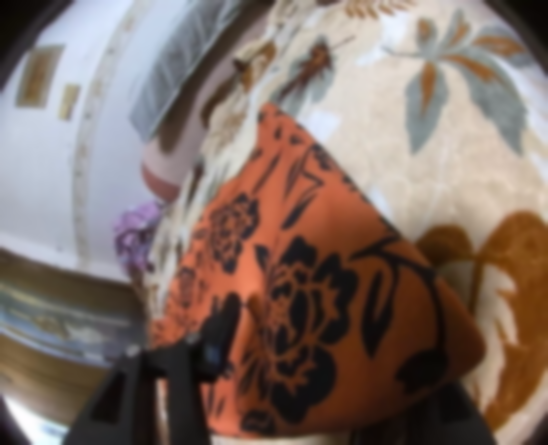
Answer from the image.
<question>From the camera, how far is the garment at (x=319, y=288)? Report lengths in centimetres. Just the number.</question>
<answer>8.1</answer>
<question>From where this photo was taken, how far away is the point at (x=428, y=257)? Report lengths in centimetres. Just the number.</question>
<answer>7.8</answer>
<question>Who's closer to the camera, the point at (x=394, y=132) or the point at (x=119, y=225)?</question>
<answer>point at (x=394, y=132)</answer>
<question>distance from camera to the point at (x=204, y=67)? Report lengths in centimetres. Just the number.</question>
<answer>38.5</answer>
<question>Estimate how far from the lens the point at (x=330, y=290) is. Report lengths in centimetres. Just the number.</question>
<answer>7.7</answer>
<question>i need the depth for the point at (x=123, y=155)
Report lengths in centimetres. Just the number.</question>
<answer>70.1</answer>
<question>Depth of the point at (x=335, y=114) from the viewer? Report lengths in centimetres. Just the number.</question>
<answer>14.8</answer>
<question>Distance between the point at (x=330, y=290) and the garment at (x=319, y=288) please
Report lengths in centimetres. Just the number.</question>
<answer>0.6</answer>
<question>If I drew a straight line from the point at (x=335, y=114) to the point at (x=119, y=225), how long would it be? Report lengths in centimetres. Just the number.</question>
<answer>78.2</answer>
